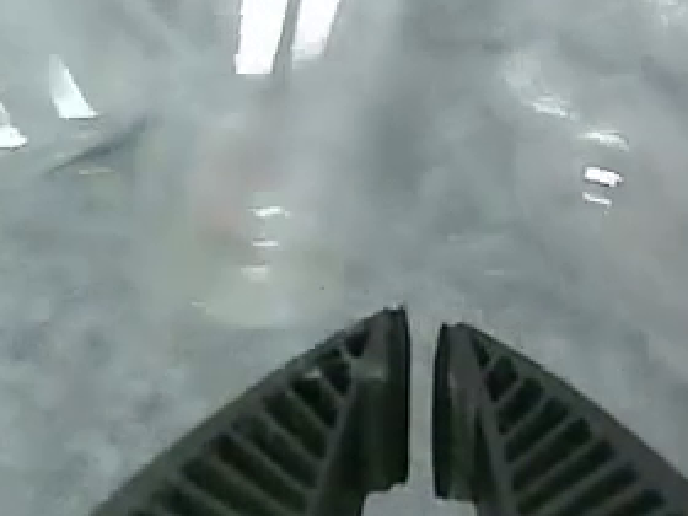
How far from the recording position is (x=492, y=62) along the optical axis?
0.834 feet

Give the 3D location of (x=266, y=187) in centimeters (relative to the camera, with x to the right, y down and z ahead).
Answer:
(-1.7, -1.6, 25.4)

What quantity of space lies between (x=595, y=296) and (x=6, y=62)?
0.463 ft

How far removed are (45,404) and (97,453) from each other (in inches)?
0.61

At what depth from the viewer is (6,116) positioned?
251 millimetres

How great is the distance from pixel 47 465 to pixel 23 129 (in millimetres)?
73

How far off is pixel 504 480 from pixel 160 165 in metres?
0.164

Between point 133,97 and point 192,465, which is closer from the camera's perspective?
point 192,465

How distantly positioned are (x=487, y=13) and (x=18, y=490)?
147 mm

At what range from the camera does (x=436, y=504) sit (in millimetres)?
259

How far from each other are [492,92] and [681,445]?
0.096 metres

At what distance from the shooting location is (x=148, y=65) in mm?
251

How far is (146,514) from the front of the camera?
102 millimetres

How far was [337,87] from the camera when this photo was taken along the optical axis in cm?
25.3

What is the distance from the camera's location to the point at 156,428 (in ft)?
0.842

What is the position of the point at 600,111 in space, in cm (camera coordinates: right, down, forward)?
(6.0, -3.4, 25.6)

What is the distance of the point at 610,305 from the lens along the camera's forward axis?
0.258 metres

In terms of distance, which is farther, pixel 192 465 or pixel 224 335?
pixel 224 335

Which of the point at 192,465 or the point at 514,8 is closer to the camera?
the point at 192,465

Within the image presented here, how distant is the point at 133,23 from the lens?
25.0 centimetres

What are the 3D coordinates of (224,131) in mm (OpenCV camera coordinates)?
(-26, -28, 253)
